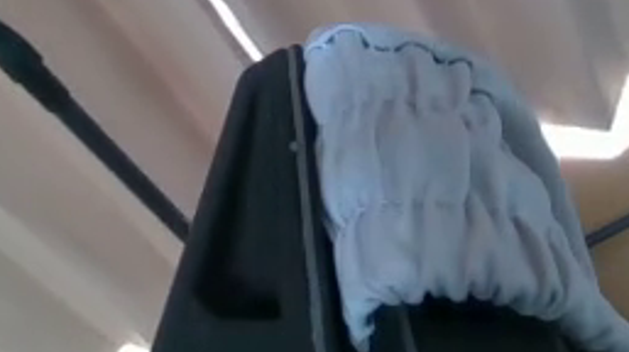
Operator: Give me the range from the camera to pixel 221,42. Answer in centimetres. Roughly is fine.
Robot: Around 105 cm
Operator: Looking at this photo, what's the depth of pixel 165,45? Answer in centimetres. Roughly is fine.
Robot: Around 105 cm
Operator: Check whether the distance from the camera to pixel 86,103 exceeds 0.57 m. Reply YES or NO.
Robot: YES
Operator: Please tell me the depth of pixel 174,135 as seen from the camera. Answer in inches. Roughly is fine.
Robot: Around 46 in
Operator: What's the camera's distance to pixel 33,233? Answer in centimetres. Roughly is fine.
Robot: Around 122 cm
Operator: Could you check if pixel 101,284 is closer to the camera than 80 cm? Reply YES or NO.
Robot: NO
